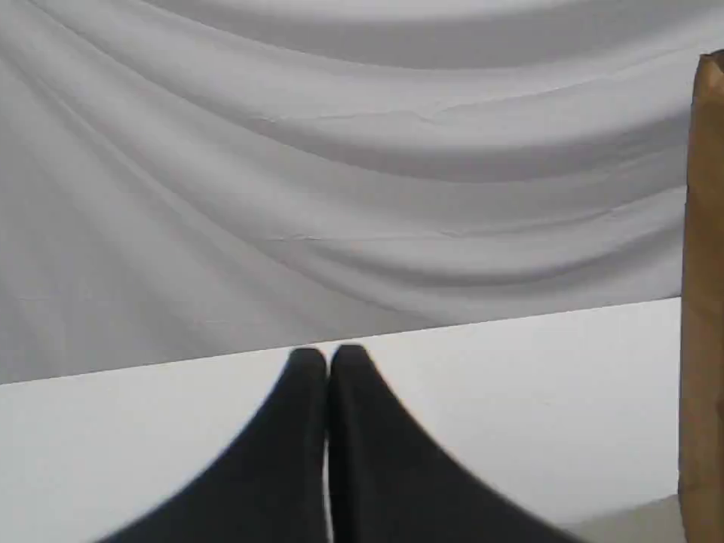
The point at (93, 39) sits 1.20 m from the camera.
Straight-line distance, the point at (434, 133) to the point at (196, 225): 0.50 m.
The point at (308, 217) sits 1.34 m from the camera.
